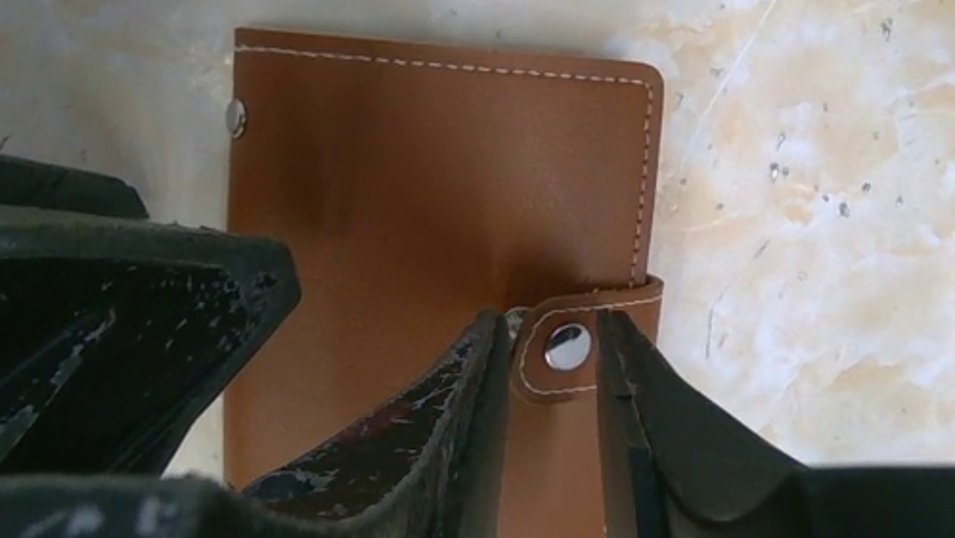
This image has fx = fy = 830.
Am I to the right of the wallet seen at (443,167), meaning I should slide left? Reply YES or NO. YES
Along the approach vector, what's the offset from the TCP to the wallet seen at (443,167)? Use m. 0.025 m
